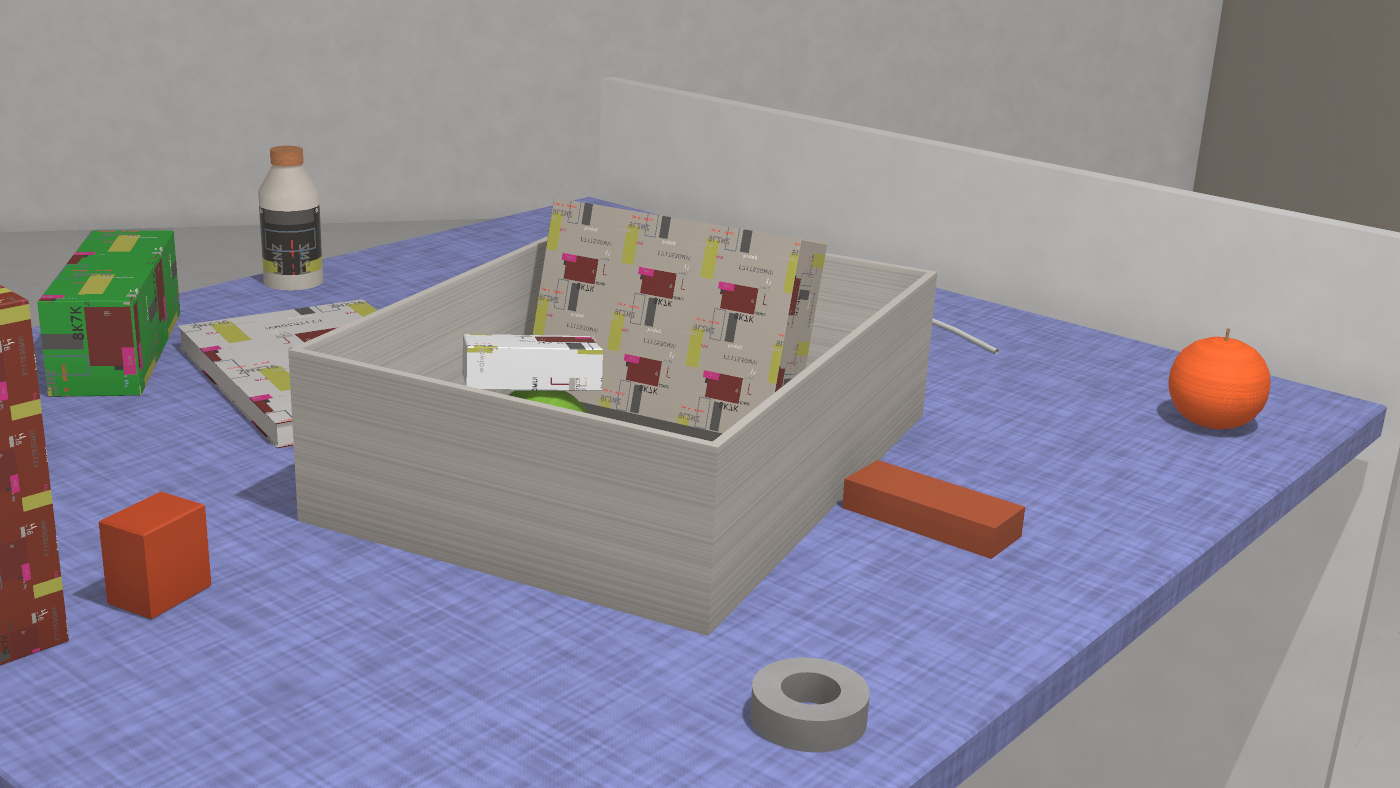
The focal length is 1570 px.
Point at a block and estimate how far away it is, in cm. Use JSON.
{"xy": [934, 508], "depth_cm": 104.3}
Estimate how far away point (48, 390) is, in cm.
121.4
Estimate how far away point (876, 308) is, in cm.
123.9
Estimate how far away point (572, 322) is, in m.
1.202
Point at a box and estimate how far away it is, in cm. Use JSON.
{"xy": [679, 310], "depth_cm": 116.5}
